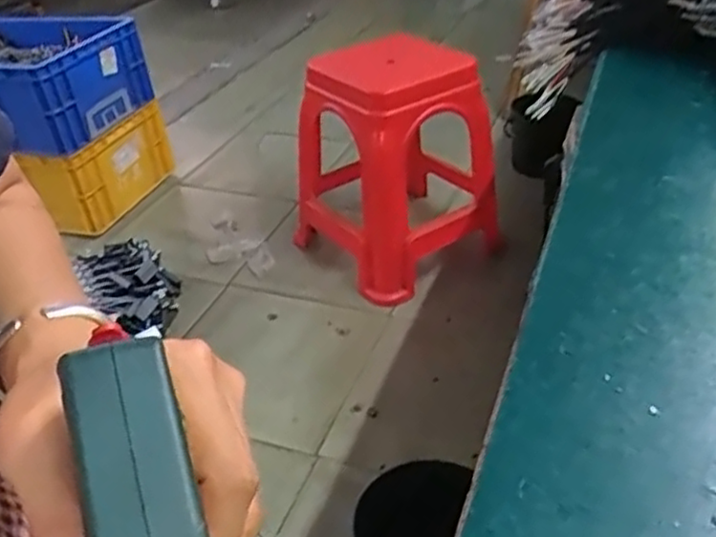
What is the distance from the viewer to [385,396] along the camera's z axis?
1439mm

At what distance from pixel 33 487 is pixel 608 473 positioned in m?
0.23

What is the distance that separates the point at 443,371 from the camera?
1.36 meters

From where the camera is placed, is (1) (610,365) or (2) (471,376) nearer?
(1) (610,365)

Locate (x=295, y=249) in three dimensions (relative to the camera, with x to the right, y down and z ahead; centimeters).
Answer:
(-15.0, -4.5, 170.6)

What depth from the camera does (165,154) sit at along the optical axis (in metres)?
1.93

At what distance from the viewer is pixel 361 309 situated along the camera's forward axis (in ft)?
5.04

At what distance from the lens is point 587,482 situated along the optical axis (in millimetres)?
305

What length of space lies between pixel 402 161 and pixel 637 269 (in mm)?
961

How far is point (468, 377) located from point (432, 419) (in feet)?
0.35

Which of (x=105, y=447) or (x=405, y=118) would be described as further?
(x=405, y=118)

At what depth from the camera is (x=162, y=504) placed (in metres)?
0.17

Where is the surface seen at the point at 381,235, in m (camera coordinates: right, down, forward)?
(0.050, -0.068, 1.463)

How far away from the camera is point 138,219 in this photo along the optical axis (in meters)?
1.98

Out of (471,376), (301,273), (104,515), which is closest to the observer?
(104,515)

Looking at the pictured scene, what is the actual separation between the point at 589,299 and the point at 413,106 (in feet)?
3.25

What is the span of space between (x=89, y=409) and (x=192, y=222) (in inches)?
70.30

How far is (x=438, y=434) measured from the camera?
4.300ft

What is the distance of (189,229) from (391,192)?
0.72 m

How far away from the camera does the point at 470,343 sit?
141.2 cm

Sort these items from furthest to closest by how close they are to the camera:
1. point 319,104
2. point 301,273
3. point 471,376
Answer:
point 301,273
point 319,104
point 471,376

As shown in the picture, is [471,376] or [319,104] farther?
[319,104]

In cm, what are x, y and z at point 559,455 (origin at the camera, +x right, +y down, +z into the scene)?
(9.1, 8.4, 31.8)
